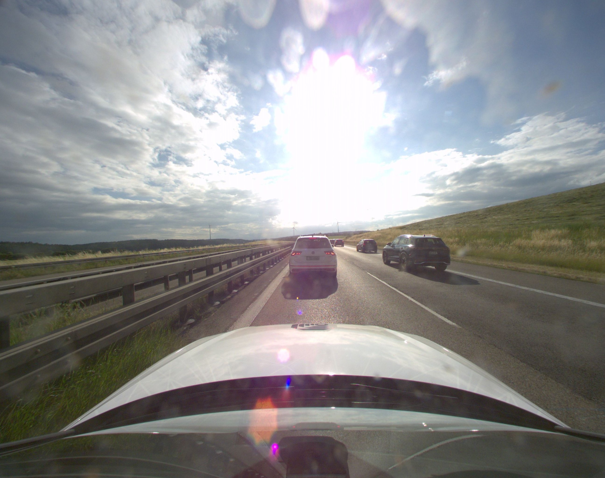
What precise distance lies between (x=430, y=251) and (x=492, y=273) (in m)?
2.81

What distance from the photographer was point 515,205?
61.0m

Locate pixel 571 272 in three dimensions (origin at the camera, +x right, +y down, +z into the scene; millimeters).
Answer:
(11272, 1441, 9640)

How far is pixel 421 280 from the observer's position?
7963mm

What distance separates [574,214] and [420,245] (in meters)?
36.5

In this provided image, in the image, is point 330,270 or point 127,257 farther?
point 127,257

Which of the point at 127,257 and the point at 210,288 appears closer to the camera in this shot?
the point at 210,288

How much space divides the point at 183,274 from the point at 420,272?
8903 millimetres

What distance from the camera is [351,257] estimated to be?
58.4 feet

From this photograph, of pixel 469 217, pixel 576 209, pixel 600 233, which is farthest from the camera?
pixel 469 217

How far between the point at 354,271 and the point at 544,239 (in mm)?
19692

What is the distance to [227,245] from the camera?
44.3 metres

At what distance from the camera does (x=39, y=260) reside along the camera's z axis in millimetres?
13996

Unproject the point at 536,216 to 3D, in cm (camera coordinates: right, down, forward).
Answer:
(3561, -320, 3512)

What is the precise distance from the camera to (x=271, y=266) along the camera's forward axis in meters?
13.5

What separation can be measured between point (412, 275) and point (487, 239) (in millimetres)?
23916

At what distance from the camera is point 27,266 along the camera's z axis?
1297 centimetres

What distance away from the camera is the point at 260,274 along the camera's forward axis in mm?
10239

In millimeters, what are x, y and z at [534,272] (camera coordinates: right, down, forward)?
(9487, 1434, 9436)

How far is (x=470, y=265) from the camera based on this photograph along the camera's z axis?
1229 centimetres

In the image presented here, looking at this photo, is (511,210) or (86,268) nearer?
(86,268)

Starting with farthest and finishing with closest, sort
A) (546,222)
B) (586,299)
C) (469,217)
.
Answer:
(469,217) → (546,222) → (586,299)

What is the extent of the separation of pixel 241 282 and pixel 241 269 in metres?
1.39
